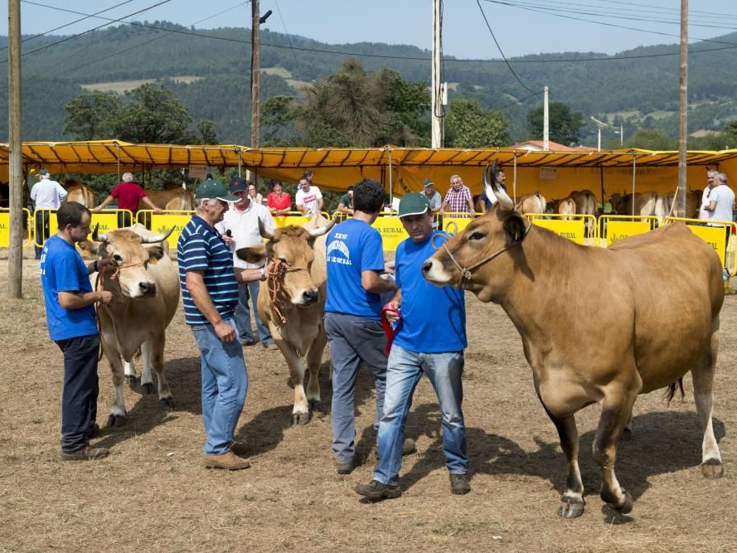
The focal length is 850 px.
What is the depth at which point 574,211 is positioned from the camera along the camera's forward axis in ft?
86.7

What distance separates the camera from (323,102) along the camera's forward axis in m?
66.9

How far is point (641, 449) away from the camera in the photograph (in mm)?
6951

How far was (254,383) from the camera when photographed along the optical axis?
9.25 m

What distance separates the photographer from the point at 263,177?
93.9ft

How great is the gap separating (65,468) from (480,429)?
3469 millimetres

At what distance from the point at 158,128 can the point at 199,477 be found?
70.4 m

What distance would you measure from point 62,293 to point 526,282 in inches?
139

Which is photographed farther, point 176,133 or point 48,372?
point 176,133

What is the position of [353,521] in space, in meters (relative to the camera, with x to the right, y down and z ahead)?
(-0.10, 1.57, 5.44)

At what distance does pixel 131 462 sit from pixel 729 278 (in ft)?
36.4

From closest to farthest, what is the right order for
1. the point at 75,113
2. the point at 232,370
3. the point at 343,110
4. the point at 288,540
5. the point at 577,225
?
the point at 288,540 → the point at 232,370 → the point at 577,225 → the point at 343,110 → the point at 75,113

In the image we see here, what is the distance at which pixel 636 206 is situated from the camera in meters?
27.3

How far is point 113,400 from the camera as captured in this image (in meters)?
8.14

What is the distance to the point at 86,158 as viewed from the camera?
25173 mm

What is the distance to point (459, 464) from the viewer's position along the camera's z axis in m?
5.93

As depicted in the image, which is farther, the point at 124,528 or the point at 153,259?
the point at 153,259

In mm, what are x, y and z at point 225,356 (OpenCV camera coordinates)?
(-1070, 597, 6379)

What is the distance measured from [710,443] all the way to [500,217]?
2.55m

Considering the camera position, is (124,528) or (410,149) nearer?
(124,528)

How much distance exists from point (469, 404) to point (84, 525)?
13.4 feet

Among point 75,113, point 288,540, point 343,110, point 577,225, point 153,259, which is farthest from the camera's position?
point 75,113

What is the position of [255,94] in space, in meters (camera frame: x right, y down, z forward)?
(-3.51, -5.65, 26.46)
